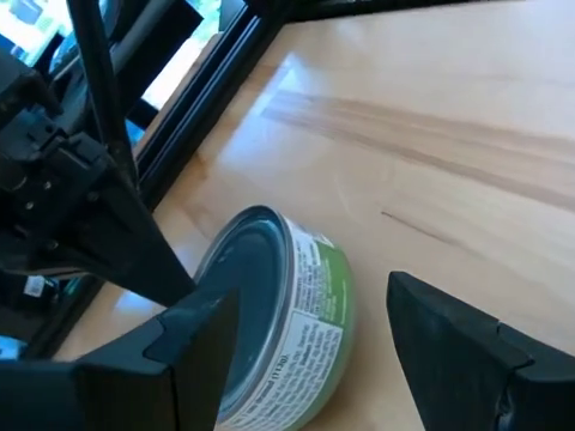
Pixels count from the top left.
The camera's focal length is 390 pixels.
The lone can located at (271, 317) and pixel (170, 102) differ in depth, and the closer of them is the lone can located at (271, 317).
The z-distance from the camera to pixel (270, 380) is 4.6 in.
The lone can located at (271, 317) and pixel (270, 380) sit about 0.7 in from each other.
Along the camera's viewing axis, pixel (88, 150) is 6.3 in out.
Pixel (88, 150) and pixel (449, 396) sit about 6.2 in from each other.
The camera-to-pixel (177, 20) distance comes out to 20.4 in.
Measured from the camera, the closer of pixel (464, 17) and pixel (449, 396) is pixel (449, 396).
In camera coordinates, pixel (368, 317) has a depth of 5.9 in.
